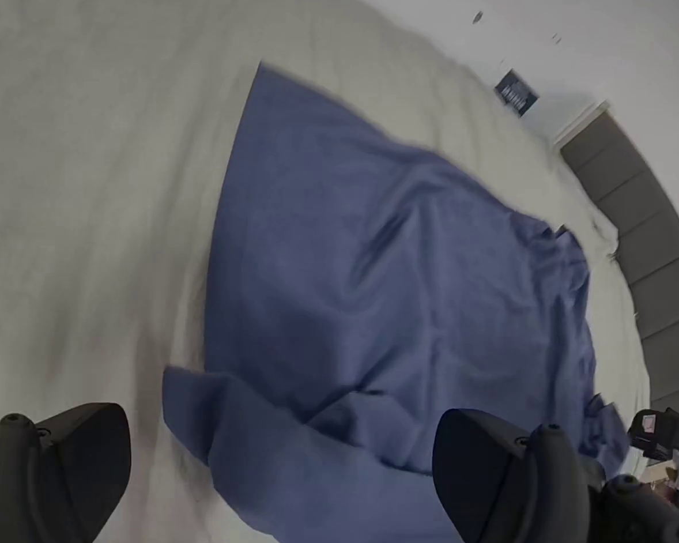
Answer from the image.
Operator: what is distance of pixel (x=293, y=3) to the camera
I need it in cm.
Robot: 44.2 cm
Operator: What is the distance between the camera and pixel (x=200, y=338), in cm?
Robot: 16.1 cm
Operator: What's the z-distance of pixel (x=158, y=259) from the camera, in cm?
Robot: 16.3 cm
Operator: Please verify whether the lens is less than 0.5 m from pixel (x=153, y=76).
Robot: yes
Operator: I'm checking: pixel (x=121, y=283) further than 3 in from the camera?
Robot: yes
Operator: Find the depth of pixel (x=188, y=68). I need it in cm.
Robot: 23.4 cm
